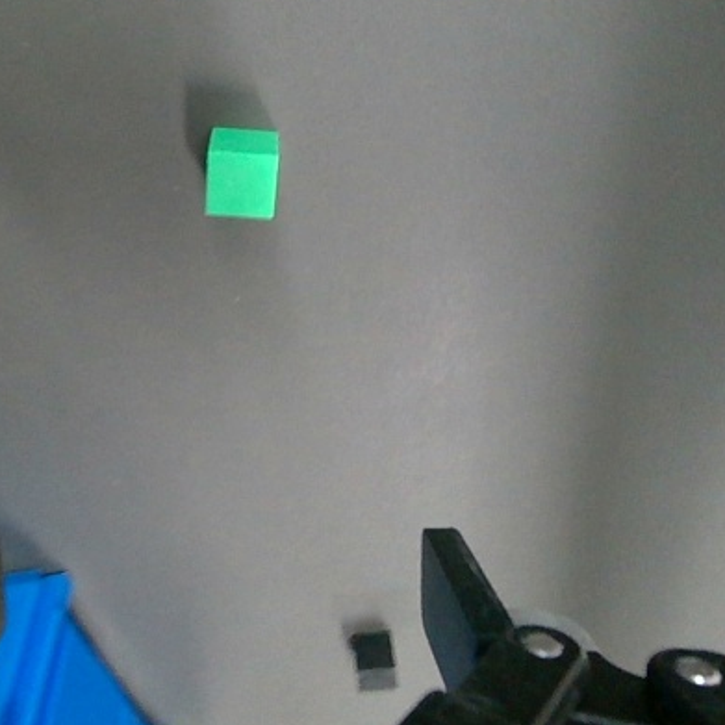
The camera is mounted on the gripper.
- Edge to edge, how wide is the green cube in cm? Tell me briefly.
- 3.6 centimeters or so.
- Of the green cube and the blue bin, which is a longer way from the camera? Tell me briefly.
- The blue bin is farther.
